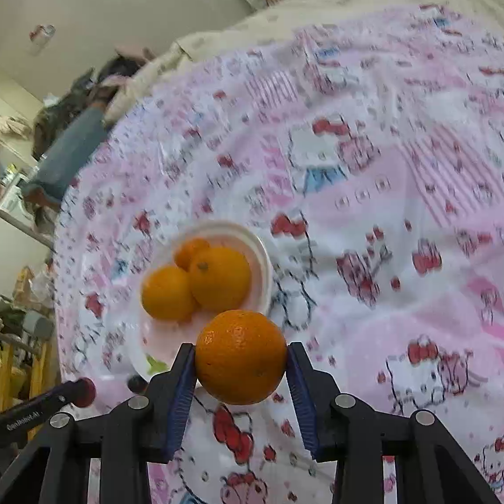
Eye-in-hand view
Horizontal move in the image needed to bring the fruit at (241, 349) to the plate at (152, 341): left.
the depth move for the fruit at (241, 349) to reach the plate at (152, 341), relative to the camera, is farther
